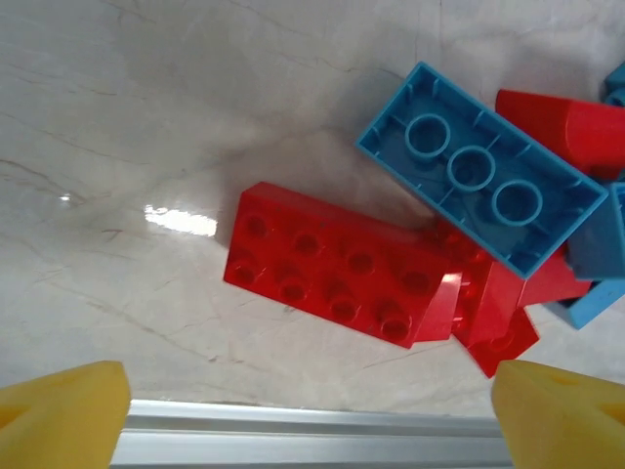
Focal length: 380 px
Q1. In a mirror-image copy of this photo, is the upturned blue brick seen at column 479, row 181 to the left or right of the red eight-stud brick seen at column 337, row 266?
A1. left

Q2. Which way do you tap the upturned blue brick seen at column 479, row 181, right or left in this view, to open the gap between it and the red eight-stud brick seen at column 337, row 266?
A2. right

Q3. Scanning this photo from bottom to top, which do you reach first, the red eight-stud brick seen at column 337, row 266 or the upturned blue brick seen at column 479, row 181?
A3. the red eight-stud brick

